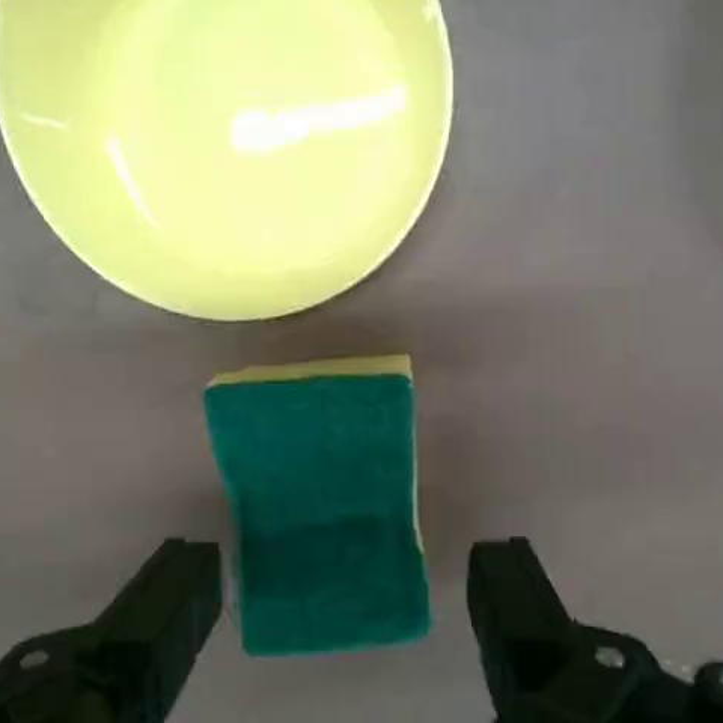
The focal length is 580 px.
Q: Tell me the width of the sponge in the real world. Use inches. Digits only.
A: 2.4
Q: Straight-line distance, the small yellow dish located at x=219, y=143 to the sponge located at x=318, y=508 in inches? Digits only.
A: 4.9
Q: What is the length of the sponge at its widest or tallest, whichever is longer in inches? Digits only.
A: 3.9
Q: If I'm looking through this camera, how far away is the sponge in inches? Digits only.
A: 7.6
Q: depth of the small yellow dish
Use inches. Digits only.
A: 7.5
